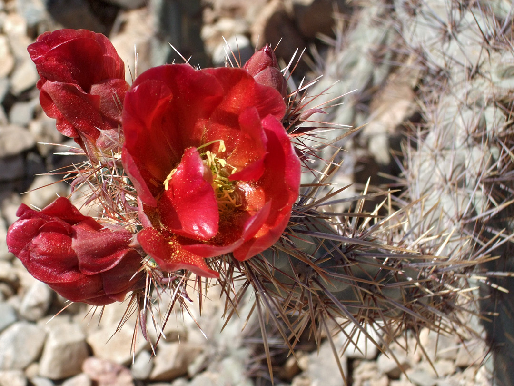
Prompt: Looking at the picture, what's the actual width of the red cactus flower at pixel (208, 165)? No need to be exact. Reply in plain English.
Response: A grasp on the red cactus flower at pixel (208, 165) requires a jaw opening of about 42 millimeters.

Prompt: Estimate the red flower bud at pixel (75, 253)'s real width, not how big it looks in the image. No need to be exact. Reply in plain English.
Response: To grasp the red flower bud at pixel (75, 253), the gripper must open about 20 millimeters.

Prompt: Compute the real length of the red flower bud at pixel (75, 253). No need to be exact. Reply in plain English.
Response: Along its longest axis, the red flower bud at pixel (75, 253) measures 36 millimeters.

